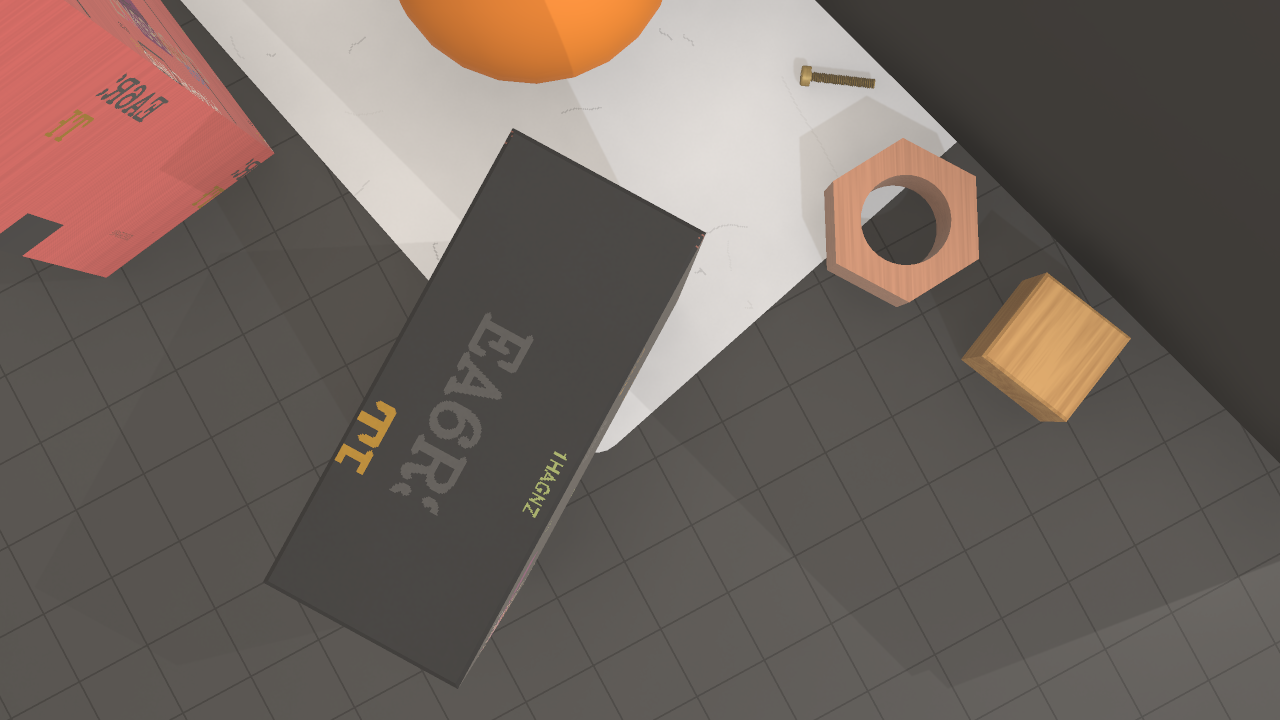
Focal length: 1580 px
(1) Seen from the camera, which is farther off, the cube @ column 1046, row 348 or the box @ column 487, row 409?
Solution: the cube
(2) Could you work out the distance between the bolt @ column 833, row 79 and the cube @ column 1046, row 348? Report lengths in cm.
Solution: 9.6 cm
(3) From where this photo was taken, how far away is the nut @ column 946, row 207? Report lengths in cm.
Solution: 42.9 cm
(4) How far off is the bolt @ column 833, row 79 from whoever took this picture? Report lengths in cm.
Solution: 44.3 cm
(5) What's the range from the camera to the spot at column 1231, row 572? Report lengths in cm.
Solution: 44.4 cm
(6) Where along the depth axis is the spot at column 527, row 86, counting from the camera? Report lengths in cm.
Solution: 44.6 cm
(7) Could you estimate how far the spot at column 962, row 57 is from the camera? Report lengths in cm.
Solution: 38.8 cm
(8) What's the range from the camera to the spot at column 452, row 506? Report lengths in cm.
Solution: 27.3 cm
